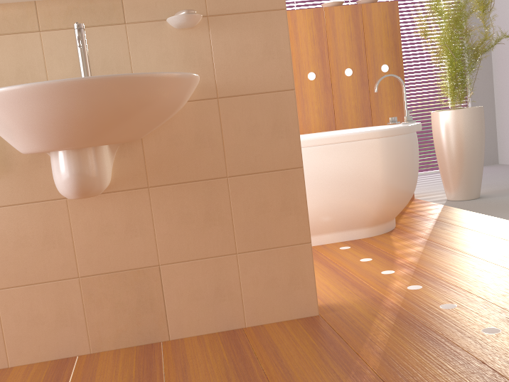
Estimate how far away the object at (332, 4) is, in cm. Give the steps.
Endpoints: (321, 5), (344, 2)
Actual span ≈ 16.9 cm
Span in pixels = √((344 − 321)² + (5 − 2)²) = 23 px
Focal length ≈ 630 px
Distance = focal length × actual span / span in pixels = 630 × 16.9 / 23 = 462.9 cm
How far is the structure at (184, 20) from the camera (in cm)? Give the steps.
Endpoints: (166, 20), (202, 18)
Actual span ≈ 11.4 cm
Span in pixels = √((202 − 166)² + (20 − 18)²) = 36 px
Distance = focal length × actual span / span in pixels = 630 × 11.4 / 36 = 199.5 cm
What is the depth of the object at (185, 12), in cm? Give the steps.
Endpoints: (175, 13), (196, 11)
Actual span ≈ 6.6 cm
Span in pixels = √((196 − 175)² + (13 − 11)²) = 21 px
Distance = focal length × actual span / span in pixels = 630 × 6.6 / 21 = 198.0 cm
